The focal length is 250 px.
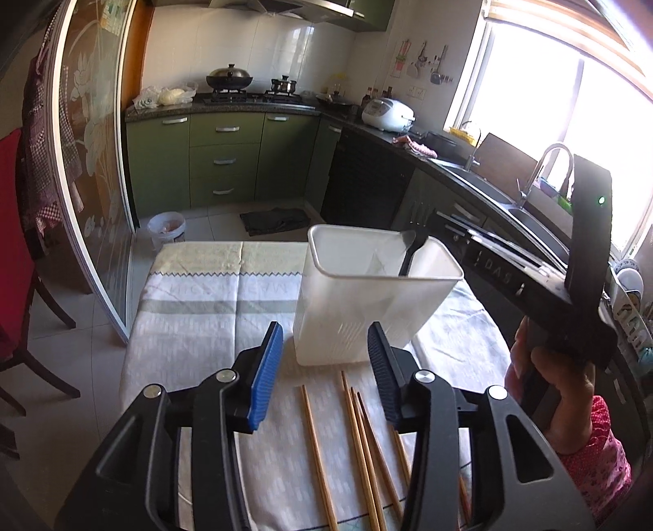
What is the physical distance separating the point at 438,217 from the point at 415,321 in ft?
0.357

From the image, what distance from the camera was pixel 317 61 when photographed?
161.1 cm

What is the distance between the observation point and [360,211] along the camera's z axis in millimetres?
1388

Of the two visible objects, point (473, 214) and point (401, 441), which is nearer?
point (401, 441)

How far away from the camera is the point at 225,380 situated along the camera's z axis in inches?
2.98

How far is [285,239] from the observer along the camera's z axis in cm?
163.9

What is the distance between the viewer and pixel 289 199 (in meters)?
1.906

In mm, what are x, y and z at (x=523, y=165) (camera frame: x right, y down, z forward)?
(1038, -533, 926)

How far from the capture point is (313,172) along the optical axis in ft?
5.687

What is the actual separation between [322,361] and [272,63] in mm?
2133

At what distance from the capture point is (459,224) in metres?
0.175

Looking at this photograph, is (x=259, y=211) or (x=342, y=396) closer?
(x=342, y=396)

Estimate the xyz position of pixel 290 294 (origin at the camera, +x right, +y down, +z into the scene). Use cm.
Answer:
(-4.8, 3.9, 35.9)

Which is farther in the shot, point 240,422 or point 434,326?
point 434,326

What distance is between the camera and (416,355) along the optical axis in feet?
1.058

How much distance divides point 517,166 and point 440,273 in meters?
1.265

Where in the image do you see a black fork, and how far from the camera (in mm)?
(412,248), 239 mm

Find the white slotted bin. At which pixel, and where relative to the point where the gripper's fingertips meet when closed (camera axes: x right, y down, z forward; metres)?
[367,311], offset (0.037, 0.002, 0.081)

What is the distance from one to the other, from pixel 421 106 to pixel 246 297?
5.754 ft
